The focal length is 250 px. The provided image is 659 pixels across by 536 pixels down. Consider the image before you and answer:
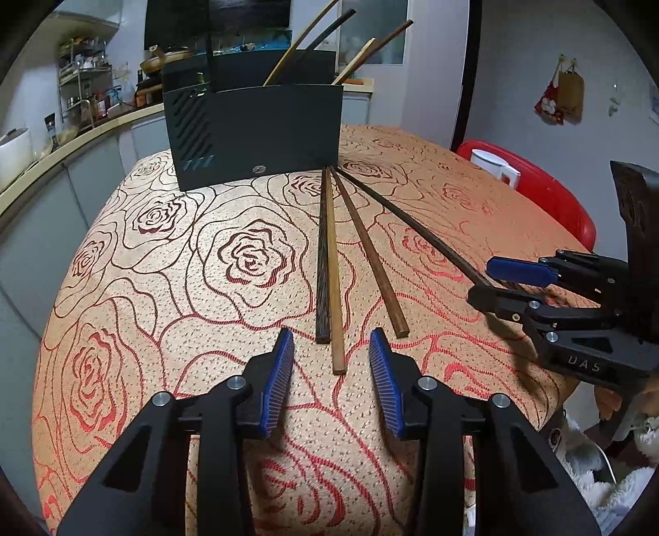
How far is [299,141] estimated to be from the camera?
0.277 m

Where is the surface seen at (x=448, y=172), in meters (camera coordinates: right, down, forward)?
(0.195, -0.165, 0.358)

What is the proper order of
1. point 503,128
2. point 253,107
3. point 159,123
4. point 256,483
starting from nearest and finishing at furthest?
point 256,483 → point 253,107 → point 159,123 → point 503,128

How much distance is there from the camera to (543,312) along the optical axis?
0.332 feet

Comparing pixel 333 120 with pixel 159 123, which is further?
pixel 159 123

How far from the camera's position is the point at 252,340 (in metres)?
0.130

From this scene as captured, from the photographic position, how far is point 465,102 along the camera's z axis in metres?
1.661

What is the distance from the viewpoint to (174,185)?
0.921 feet

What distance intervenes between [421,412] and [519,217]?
0.333 meters

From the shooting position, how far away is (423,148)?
45.3cm

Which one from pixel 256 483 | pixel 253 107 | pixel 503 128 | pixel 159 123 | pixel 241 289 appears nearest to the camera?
pixel 256 483

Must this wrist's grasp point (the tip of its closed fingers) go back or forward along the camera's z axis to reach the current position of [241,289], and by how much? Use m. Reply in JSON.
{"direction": "forward", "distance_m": 0.026}

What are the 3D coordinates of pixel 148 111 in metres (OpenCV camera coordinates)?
(-0.762, -0.682, 0.701)

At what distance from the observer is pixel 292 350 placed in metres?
0.122

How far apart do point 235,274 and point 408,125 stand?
3.380ft

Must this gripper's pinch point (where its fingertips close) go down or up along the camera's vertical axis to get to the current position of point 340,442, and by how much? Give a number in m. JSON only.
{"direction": "down", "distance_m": 0.039}

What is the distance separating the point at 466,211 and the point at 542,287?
0.142 m

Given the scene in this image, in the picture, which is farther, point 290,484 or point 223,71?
point 223,71

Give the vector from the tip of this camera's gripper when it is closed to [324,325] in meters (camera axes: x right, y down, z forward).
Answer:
(-0.002, -0.006, 0.007)

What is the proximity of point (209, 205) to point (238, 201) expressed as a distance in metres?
0.032

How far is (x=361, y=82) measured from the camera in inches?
39.26

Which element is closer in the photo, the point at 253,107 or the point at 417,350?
the point at 417,350

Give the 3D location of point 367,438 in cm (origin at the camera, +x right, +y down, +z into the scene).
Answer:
(1.7, 7.3, 9.6)

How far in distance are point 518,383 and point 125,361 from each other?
0.235 metres

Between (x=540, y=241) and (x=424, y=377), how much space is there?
0.288 meters

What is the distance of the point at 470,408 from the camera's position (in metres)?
0.063

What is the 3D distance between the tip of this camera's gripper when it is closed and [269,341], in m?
0.032
